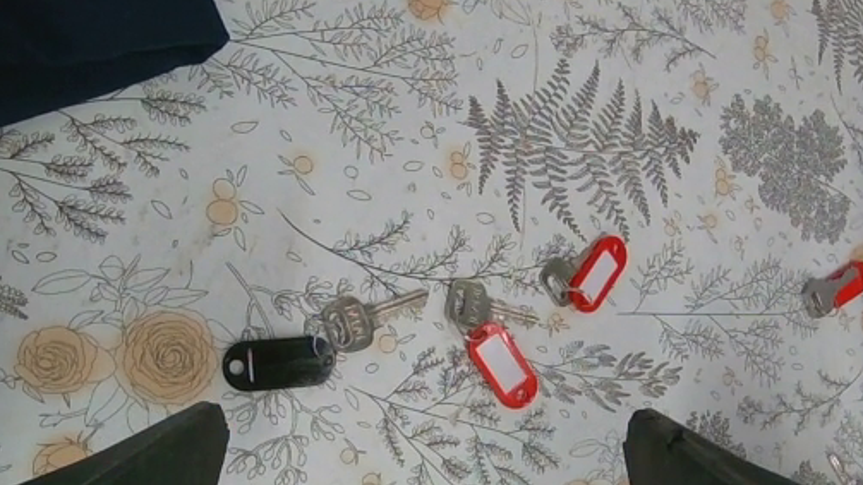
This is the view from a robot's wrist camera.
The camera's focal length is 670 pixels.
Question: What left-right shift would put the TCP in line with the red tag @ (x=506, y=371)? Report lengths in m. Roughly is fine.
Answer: 0.04 to the right

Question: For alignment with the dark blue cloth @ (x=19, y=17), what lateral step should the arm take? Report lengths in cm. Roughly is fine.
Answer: 14 to the left

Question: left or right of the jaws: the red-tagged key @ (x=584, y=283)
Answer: right

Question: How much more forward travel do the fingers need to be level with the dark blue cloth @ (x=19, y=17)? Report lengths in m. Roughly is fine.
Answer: 0.15

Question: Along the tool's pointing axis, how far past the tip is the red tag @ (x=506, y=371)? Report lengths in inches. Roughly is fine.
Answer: 5

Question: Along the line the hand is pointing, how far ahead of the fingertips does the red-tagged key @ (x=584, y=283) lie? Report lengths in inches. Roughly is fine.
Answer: 7

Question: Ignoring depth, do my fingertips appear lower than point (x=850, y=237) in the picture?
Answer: yes

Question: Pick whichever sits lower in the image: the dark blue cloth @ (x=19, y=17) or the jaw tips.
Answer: the jaw tips

